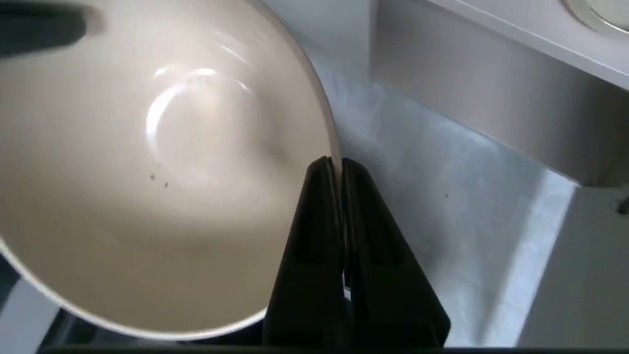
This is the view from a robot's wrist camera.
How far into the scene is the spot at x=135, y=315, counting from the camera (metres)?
0.157

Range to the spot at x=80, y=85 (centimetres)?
17.4

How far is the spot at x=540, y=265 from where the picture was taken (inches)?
25.6

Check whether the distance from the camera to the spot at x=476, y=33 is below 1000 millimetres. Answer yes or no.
Yes.

